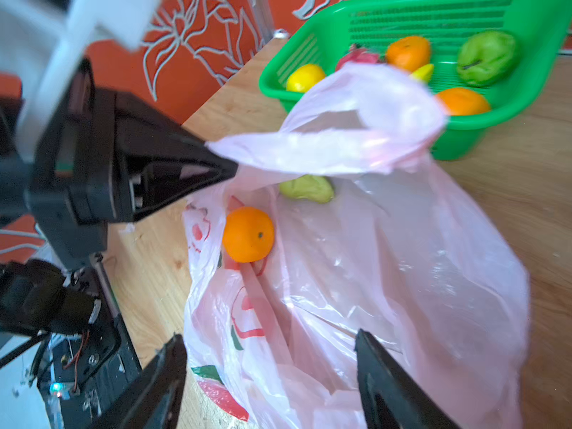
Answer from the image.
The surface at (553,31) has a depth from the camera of 276 millimeters.
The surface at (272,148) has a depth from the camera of 120 millimeters.
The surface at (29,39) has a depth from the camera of 77 millimeters.
